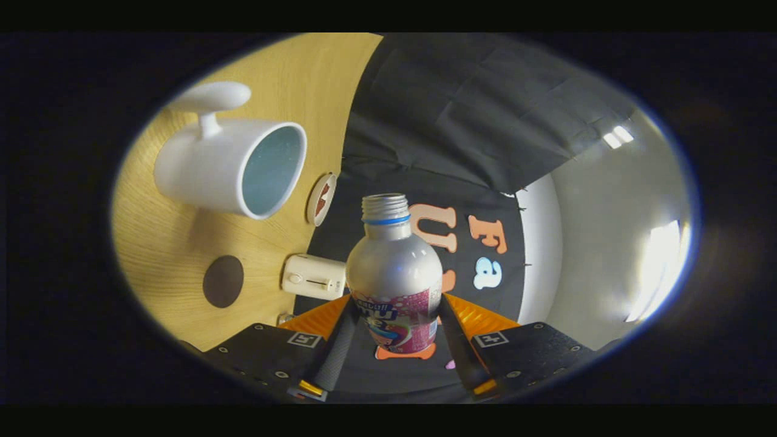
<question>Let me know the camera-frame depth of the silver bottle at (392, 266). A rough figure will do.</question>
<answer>10 cm</answer>
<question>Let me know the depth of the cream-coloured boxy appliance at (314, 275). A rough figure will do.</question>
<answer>45 cm</answer>
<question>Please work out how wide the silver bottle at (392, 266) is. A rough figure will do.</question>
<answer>6 cm</answer>
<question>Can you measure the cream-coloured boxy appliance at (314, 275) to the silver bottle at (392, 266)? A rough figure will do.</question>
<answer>42 cm</answer>
